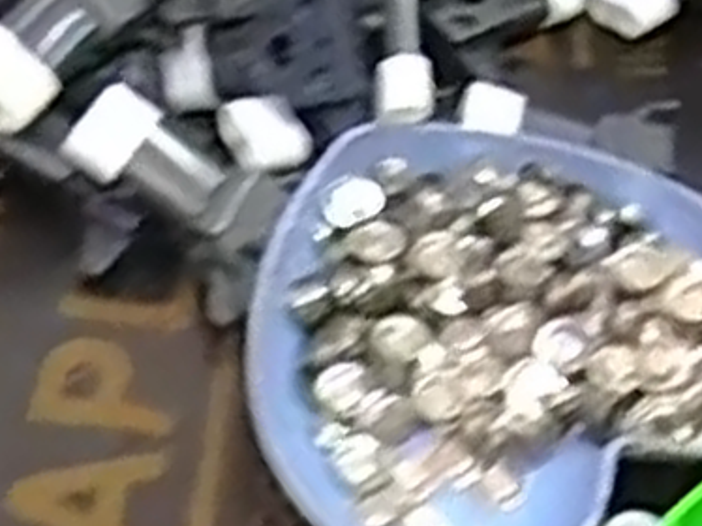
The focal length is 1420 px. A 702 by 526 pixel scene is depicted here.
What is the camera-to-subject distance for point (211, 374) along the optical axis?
0.371 meters

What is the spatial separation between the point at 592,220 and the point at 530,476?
7.5 centimetres

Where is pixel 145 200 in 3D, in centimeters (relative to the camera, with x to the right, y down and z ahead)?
(-5.5, -1.7, 38.3)

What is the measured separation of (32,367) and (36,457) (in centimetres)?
2.8

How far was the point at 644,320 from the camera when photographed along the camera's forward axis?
0.378m

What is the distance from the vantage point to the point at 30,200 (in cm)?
40.8

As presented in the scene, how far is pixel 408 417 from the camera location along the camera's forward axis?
14.26 inches

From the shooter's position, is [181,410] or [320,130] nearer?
[181,410]

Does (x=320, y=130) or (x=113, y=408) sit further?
(x=320, y=130)

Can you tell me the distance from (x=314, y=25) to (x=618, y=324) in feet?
0.383

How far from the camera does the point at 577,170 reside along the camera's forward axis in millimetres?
399

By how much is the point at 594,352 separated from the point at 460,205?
0.059 meters

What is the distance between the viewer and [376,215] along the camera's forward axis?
389 millimetres

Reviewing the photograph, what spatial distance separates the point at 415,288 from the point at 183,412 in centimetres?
6.9

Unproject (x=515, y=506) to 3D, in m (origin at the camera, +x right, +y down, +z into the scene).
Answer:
(0.041, 0.060, 0.356)

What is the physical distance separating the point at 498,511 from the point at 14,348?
0.442 ft

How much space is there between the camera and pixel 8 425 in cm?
36.2

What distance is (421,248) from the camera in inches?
15.15

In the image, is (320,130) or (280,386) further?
(320,130)

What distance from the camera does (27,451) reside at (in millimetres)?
357

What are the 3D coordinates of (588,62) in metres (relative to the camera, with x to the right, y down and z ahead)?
(0.078, -0.066, 0.465)
